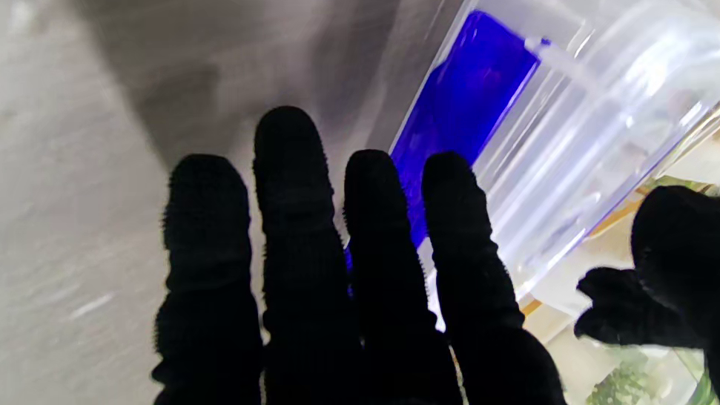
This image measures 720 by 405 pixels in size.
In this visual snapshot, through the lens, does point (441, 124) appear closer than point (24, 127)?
No

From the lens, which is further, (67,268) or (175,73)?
(67,268)

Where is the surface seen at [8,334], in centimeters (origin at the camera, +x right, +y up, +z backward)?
(-11.7, -4.4, -14.6)

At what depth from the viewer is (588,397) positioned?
0.451 m

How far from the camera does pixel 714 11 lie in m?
0.343

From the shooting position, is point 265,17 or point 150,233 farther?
point 150,233

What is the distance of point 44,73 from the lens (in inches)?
3.68

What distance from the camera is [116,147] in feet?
0.383

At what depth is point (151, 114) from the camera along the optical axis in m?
0.115

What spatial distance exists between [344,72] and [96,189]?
0.085m

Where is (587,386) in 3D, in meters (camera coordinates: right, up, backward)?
(0.266, -0.215, -0.460)

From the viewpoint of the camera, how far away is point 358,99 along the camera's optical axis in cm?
15.9

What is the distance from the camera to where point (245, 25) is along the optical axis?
0.362 feet

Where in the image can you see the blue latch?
(464,107)

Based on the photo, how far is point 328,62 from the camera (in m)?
0.136

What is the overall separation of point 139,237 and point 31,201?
0.119ft

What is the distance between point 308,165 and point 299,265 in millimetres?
22
